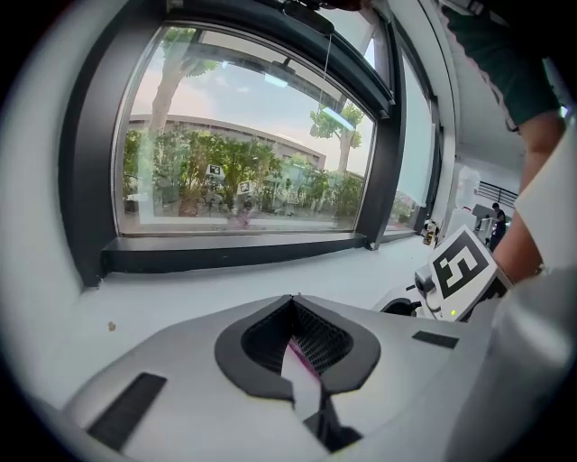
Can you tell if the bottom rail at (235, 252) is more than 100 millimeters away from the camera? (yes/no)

yes

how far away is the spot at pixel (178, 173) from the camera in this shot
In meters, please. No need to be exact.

0.26 meters

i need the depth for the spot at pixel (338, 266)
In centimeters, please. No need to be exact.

40 centimeters

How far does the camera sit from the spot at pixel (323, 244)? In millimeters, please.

437 millimeters

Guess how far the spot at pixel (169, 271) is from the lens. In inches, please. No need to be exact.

9 inches

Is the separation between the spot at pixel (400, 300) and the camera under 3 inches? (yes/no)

no

